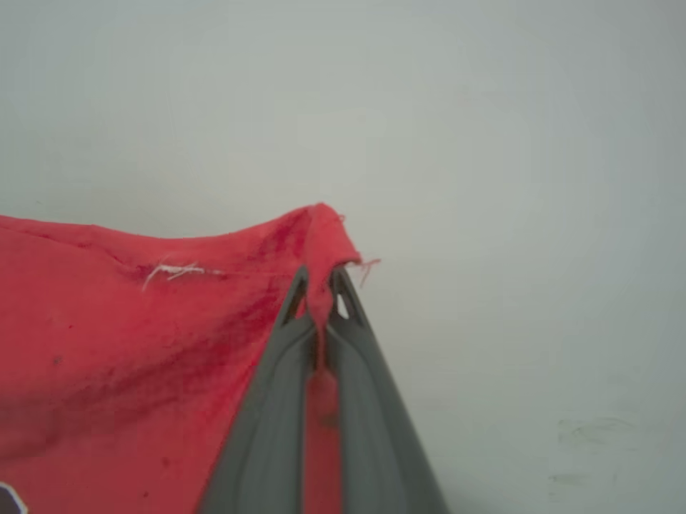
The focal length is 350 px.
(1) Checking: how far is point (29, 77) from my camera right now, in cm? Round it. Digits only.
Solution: 42
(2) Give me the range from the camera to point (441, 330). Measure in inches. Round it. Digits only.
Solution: 18
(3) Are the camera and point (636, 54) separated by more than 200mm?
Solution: Yes.
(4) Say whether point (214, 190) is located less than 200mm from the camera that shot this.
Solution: No.
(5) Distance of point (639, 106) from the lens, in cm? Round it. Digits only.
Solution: 33
